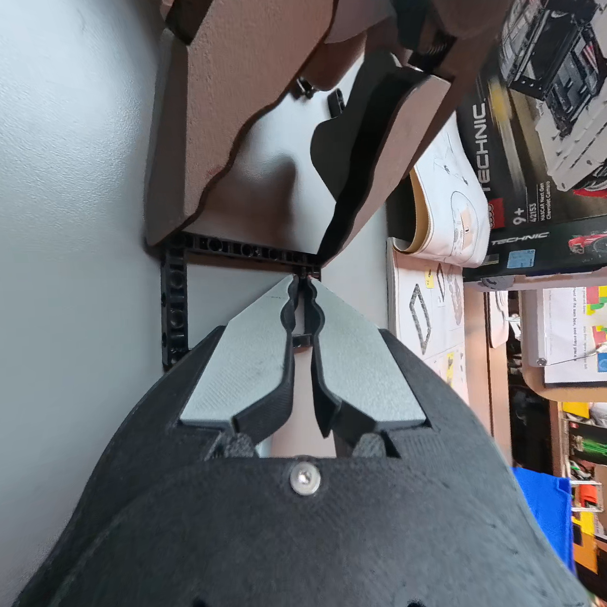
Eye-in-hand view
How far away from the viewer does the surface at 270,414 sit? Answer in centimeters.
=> 6.9 centimeters from the camera.
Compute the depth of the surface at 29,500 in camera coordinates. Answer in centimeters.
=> Around 7.9 centimeters.
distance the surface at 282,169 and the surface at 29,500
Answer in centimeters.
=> I'd say 17.2 centimeters.
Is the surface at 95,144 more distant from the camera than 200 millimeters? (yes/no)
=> no
